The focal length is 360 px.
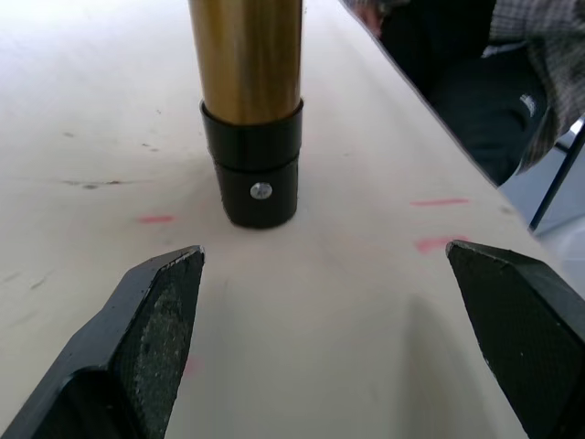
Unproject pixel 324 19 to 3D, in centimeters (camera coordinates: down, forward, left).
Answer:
(-16.6, 29.8, -2.8)

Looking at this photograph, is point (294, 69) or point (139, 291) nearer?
point (139, 291)

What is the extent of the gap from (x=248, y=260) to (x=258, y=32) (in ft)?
0.220

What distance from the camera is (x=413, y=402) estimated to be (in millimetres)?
90

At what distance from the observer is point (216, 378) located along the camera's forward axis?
3.43 inches

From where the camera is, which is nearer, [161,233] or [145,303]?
[145,303]

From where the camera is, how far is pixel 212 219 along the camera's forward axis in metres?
0.129

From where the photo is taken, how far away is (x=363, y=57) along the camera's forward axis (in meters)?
0.247

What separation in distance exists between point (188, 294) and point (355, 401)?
5.0cm

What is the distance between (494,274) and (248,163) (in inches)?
2.80

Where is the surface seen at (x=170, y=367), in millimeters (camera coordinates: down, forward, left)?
(31, 74, 25)

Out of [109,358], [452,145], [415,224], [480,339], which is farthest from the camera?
[452,145]

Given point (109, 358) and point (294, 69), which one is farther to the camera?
point (294, 69)

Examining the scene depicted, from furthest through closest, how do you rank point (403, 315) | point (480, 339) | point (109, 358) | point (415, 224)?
1. point (415, 224)
2. point (403, 315)
3. point (480, 339)
4. point (109, 358)

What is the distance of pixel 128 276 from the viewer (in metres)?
0.072

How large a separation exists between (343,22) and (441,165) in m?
0.194

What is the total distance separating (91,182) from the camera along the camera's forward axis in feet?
0.457

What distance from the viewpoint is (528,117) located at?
0.538m

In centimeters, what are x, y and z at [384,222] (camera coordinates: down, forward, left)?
(0.2, 13.5, -3.5)

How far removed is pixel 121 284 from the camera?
0.230 feet

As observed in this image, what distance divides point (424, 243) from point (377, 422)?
0.211ft

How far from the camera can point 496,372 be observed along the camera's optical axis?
0.078 meters

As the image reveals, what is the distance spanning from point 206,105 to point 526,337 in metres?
0.097
